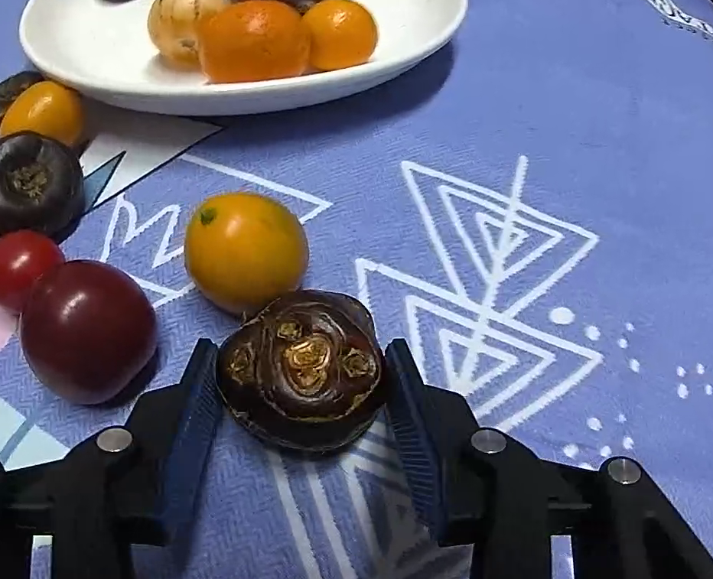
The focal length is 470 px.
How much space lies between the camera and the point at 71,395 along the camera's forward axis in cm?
10.8

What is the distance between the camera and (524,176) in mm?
188

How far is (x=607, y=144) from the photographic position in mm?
206

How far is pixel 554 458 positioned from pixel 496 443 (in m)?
0.063

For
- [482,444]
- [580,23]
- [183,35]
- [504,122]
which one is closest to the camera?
[482,444]

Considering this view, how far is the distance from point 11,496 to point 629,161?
0.261 m

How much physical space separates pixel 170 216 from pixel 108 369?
72 mm

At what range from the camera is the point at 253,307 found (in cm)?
12.9

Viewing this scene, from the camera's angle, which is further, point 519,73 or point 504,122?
point 519,73

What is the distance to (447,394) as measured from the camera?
0.097 meters

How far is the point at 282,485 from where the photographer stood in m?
0.118

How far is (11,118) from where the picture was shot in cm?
14.4

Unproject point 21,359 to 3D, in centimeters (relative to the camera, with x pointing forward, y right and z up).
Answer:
(12.4, -10.7, -2.6)

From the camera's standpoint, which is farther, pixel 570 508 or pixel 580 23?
pixel 580 23

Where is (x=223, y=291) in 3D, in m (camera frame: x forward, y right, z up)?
(0.125, -0.036, -0.001)

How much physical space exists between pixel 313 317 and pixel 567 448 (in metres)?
0.089

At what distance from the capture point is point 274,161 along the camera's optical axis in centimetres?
17.9
